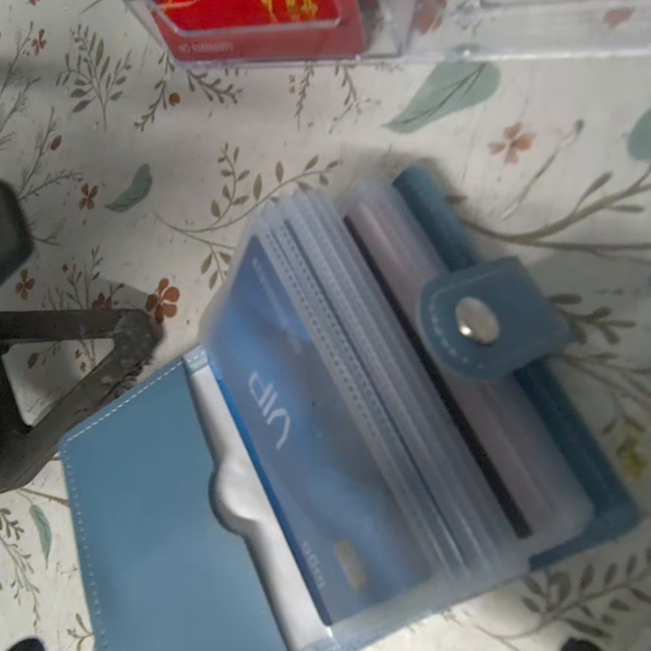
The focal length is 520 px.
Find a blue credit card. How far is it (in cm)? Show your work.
Position in the image: (345, 528)
Endpoints: (225, 297), (381, 602)
Size in pixels = √((381 − 225)² + (602 − 297)²) = 343 px
Physical size ≈ 8.6 cm
Depth = focal length × physical size / size in pixels = 520 × 8.6 / 343 = 13.0 cm
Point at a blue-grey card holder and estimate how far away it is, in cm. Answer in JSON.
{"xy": [187, 637], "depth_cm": 15.5}
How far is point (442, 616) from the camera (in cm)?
14.3
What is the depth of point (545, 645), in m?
0.129
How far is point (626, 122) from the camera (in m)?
0.129
